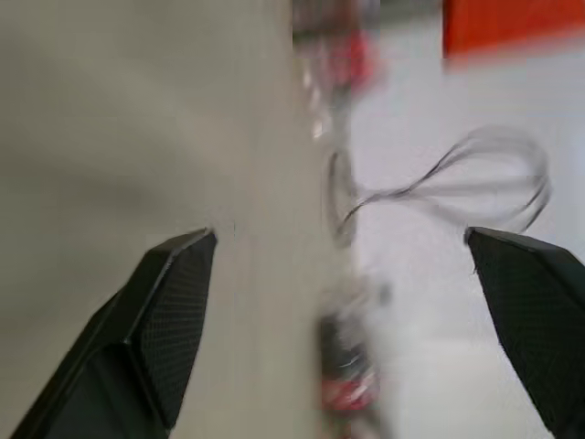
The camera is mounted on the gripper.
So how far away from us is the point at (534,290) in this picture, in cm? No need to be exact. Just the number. 7
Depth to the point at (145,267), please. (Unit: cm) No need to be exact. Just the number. 7
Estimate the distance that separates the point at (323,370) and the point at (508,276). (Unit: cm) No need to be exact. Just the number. 38
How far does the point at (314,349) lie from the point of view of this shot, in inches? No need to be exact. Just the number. 17
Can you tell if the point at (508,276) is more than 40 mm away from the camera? Yep.
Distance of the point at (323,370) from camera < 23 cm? Nope.
